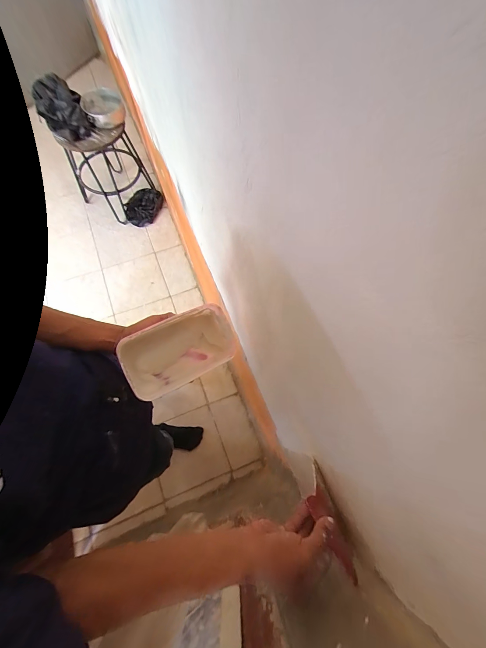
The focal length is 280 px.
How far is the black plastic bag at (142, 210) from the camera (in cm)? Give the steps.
Opposite edges: (124, 206), (163, 206)
Physical size ≈ 24.3 cm
Apparent size = 163 - 124 = 39 px
Distance from the camera = focal length × physical size / apparent size = 280 × 24.3 / 39 = 174.5 cm
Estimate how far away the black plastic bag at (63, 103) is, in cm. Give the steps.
Opposite edges: (38, 78), (85, 139)
Physical size ≈ 34.9 cm
Apparent size = √((85 - 38)² + (139 - 78)²) = 77 px
Distance from the camera = focal length × physical size / apparent size = 280 × 34.9 / 77 = 126.9 cm
